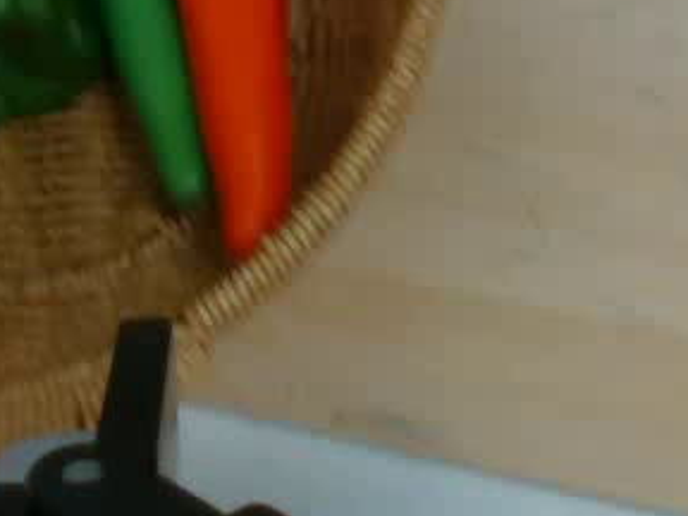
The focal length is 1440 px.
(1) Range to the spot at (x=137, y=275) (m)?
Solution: 0.408 m
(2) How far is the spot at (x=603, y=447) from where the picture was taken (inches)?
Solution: 15.4 in
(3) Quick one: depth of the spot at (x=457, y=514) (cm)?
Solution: 39.2 cm
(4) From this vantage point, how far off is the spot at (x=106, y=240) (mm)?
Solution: 415 mm
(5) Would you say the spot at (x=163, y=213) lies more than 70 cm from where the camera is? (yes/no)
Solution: No
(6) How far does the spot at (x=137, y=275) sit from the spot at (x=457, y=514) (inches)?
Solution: 4.3 in
